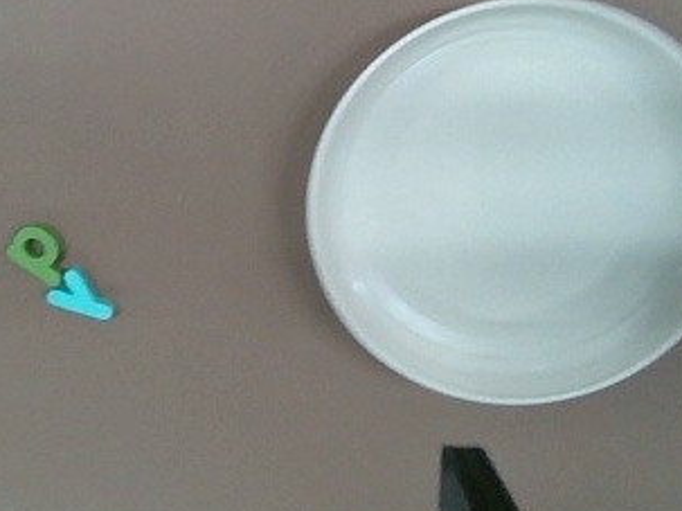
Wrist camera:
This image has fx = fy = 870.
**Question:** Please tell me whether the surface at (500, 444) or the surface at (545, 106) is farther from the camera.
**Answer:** The surface at (500, 444)

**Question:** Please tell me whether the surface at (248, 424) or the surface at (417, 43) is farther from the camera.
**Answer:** The surface at (248, 424)

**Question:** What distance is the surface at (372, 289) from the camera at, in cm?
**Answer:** 44.7 cm

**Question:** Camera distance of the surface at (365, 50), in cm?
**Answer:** 41.3 cm

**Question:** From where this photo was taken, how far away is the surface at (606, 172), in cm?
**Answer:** 42.8 cm

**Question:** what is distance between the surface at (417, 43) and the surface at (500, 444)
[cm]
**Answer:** 22.1 cm

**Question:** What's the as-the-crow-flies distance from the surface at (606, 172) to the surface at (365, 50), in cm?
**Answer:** 12.9 cm

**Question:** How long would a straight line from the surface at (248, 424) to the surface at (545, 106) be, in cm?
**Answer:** 22.8 cm

